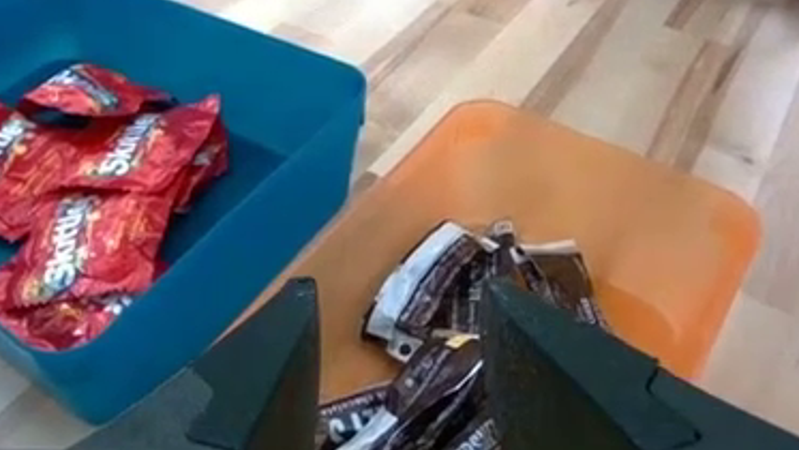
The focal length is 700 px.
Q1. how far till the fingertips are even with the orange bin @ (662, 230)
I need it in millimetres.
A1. Something like 164 millimetres.

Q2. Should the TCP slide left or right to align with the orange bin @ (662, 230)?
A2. Confirmed: right.

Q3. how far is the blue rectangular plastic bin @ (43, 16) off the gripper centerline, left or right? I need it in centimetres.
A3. My estimate is 19.7 centimetres to the left.

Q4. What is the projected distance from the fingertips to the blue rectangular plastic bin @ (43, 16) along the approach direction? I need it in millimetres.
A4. Approx. 349 millimetres.

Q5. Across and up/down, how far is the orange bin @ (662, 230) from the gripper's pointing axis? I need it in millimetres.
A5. Shift 122 millimetres to the right and 58 millimetres down.

